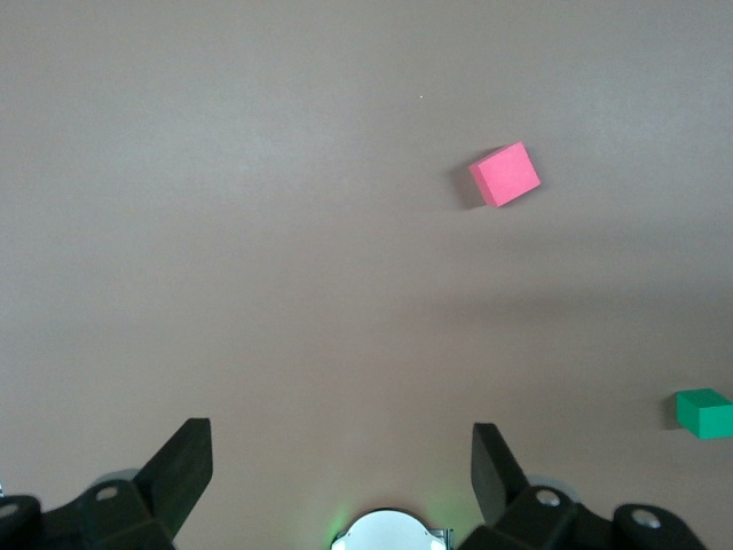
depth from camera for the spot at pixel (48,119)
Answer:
0.604 m.
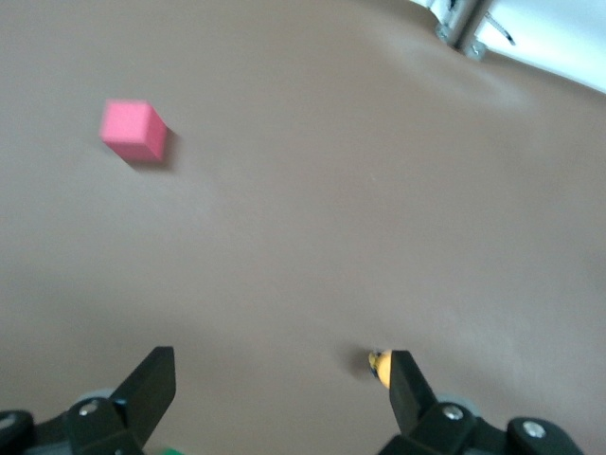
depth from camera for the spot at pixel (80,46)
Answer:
0.591 m.
